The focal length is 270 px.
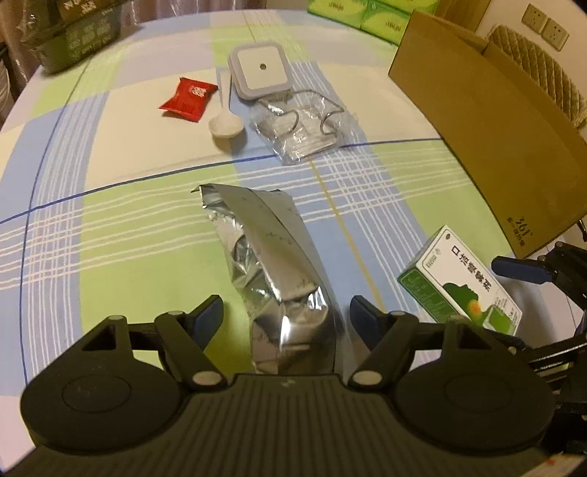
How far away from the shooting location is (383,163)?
266 mm

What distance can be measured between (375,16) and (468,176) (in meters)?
0.41

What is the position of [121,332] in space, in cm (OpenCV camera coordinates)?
(-5.6, 3.3, 7.6)

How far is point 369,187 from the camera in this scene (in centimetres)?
24.6

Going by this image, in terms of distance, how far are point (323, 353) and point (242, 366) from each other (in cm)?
7.4

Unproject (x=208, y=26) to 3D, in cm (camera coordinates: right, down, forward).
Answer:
(-14.6, -38.1, 38.0)

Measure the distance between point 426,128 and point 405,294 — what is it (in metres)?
0.24

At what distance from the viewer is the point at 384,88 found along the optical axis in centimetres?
34.3

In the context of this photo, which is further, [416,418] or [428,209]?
[428,209]

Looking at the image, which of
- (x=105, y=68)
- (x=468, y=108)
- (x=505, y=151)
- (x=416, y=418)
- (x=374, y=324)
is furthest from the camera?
(x=105, y=68)

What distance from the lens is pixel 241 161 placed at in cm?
23.8

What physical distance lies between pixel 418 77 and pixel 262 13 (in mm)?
374

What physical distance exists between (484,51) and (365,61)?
0.824 feet

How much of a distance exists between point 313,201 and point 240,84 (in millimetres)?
147

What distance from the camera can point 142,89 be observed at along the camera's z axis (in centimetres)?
27.2

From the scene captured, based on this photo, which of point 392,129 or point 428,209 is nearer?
point 428,209

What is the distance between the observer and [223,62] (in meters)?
0.32

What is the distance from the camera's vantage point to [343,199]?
235mm

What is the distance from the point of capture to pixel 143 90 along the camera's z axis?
272 millimetres

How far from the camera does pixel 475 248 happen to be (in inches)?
9.17

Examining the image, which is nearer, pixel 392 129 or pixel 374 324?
pixel 374 324

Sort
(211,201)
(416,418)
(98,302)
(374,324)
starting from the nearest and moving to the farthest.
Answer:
(416,418) → (374,324) → (211,201) → (98,302)

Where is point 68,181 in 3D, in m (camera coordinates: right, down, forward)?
(-0.215, -0.051, 0.200)
